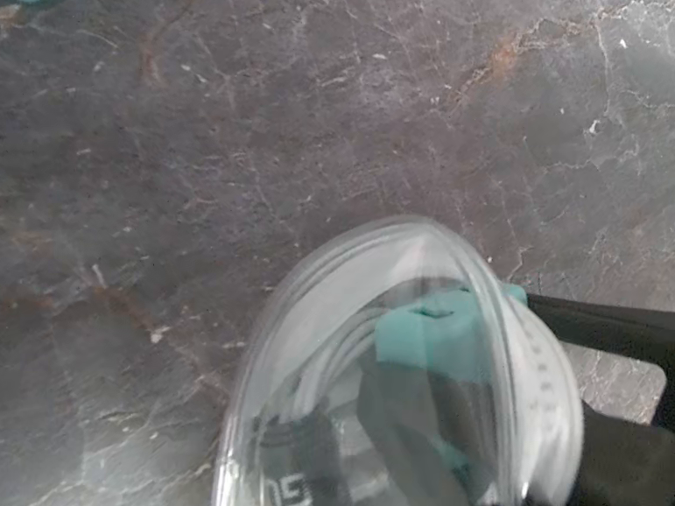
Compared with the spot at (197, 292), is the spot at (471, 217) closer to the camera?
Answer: no
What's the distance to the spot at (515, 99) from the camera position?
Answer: roughly 224 millimeters
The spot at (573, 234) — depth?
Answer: roughly 234 millimeters
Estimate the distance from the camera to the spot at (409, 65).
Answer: roughly 205 millimeters
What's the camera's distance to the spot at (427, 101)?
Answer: roughly 207 millimeters
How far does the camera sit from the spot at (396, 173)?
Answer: roughly 202 millimeters
